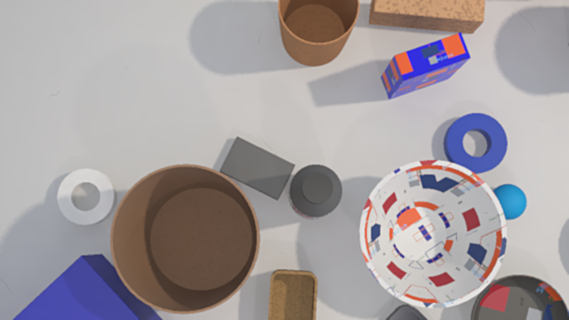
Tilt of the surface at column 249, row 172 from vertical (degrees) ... 90
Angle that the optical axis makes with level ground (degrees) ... 84
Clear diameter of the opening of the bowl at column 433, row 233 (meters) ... 0.140
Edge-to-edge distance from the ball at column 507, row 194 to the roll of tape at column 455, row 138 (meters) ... 0.019
